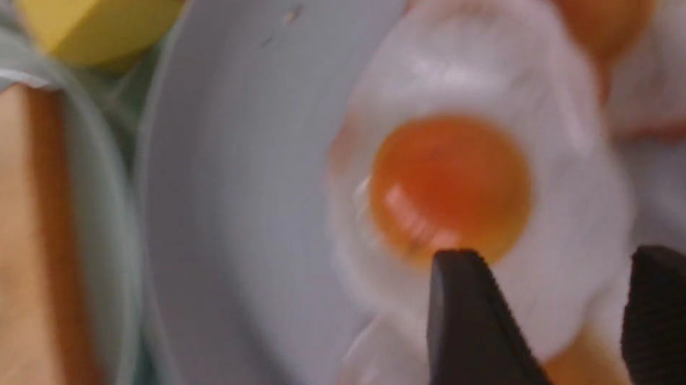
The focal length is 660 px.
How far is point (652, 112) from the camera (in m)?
0.16
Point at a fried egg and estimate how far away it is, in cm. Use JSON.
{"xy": [483, 175], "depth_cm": 15.1}
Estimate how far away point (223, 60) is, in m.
0.21
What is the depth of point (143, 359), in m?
0.21
